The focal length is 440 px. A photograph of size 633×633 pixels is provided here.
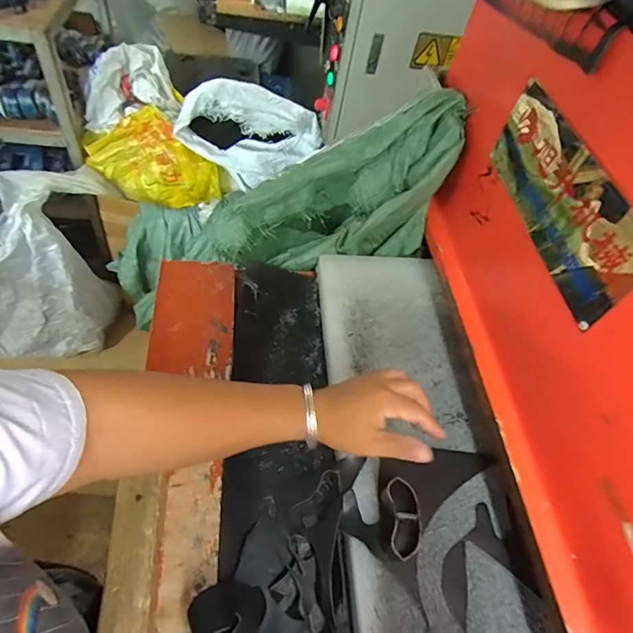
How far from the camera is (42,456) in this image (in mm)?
279

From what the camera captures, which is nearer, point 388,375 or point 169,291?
point 388,375

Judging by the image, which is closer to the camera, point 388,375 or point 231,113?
point 388,375

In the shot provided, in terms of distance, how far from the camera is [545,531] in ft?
1.42

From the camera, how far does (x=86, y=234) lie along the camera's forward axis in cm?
147.1

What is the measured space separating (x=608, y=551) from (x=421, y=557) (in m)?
0.17

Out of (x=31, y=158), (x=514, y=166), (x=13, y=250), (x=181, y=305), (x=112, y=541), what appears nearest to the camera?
(x=112, y=541)

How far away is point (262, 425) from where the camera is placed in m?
0.41

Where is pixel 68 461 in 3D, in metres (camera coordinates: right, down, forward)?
(-0.175, 0.103, 0.310)

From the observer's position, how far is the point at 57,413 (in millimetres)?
300

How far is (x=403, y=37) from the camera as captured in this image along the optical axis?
39.80 inches

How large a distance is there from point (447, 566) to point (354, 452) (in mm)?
180

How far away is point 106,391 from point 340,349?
0.33 metres

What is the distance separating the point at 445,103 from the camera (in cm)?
62.1

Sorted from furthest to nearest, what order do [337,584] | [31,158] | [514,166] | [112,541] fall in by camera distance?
[31,158], [514,166], [337,584], [112,541]

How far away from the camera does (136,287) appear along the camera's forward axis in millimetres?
1350

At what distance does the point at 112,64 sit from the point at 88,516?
1.22 metres

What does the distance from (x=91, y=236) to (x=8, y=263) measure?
30.8cm

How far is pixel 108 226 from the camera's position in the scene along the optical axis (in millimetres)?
1279

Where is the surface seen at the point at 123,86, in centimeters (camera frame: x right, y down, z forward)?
(-52.2, -62.4, 118.5)

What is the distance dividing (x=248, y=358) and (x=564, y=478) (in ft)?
1.28

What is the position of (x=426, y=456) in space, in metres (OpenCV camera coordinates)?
(0.098, 0.126, 0.393)

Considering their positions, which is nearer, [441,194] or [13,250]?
[441,194]
